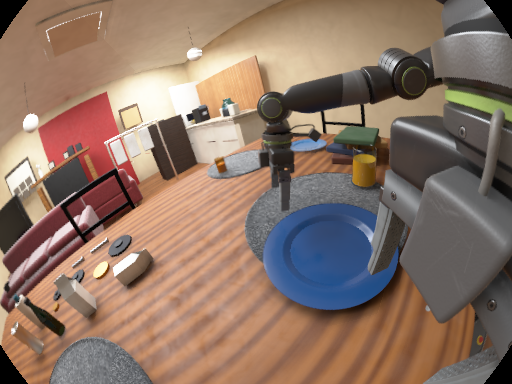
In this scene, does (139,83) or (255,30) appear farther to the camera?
(139,83)

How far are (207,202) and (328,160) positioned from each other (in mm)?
567

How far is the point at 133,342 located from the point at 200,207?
522 millimetres

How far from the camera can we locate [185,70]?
4392 mm

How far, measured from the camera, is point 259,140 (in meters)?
1.39

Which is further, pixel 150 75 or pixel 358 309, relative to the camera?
pixel 150 75

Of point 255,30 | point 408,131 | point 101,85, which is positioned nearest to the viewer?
point 408,131

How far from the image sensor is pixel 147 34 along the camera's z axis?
1.85 m

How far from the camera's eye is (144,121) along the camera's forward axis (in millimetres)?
3964

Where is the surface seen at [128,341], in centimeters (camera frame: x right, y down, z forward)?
(-28.1, 32.9, 22.3)

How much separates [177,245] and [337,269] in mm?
444

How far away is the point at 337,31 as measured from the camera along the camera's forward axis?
1.75 metres

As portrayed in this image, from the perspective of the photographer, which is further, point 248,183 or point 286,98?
point 248,183

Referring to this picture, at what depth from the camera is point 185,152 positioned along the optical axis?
3.76m

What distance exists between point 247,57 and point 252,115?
1.50m

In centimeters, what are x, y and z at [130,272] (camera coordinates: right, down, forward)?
(-35.1, 22.5, 38.1)

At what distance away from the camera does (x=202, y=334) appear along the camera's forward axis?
0.822ft

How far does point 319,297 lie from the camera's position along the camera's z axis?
255 millimetres

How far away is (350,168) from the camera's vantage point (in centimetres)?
66.5

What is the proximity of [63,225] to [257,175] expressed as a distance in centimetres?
301.7

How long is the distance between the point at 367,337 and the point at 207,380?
26.8cm

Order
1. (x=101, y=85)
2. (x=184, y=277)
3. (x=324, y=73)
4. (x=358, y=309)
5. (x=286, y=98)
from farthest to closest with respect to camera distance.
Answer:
1. (x=101, y=85)
2. (x=324, y=73)
3. (x=184, y=277)
4. (x=286, y=98)
5. (x=358, y=309)

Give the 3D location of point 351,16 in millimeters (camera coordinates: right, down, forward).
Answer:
(1407, -2586, 1451)
